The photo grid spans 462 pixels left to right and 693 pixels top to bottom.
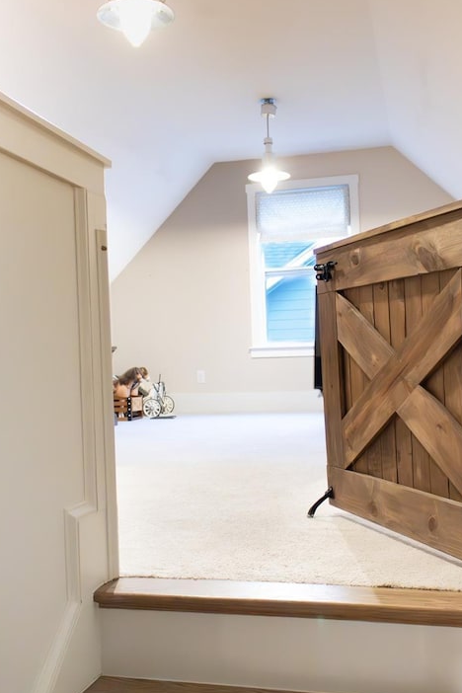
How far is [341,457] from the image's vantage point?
2.17 metres

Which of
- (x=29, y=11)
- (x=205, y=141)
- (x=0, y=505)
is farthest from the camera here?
(x=205, y=141)

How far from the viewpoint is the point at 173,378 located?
5818mm

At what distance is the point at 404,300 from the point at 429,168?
3.44 m

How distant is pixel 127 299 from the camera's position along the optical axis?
5879mm

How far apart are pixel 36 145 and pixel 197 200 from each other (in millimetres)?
4498

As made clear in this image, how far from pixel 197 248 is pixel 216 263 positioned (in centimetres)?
22

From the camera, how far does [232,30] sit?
331cm

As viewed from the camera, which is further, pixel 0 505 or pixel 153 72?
pixel 153 72

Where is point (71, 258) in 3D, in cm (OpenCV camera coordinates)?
(-38, -21, 152)

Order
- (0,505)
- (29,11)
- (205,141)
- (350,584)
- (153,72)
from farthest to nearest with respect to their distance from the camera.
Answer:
(205,141) → (153,72) → (29,11) → (350,584) → (0,505)

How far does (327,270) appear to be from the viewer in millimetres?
2225

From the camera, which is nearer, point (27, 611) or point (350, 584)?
point (27, 611)

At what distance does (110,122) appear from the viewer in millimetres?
3980

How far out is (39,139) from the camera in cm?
138

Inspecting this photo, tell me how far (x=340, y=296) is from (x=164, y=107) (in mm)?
2540

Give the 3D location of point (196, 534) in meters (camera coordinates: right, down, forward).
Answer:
(-0.11, 0.60, 2.04)

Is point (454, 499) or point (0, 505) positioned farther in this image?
point (454, 499)

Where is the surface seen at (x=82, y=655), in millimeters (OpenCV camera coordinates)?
(-341, 711, 1467)

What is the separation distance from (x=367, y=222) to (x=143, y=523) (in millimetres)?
3928

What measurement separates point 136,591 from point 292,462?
1780 millimetres

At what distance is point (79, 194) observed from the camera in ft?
5.11

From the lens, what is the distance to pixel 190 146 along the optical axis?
504 centimetres
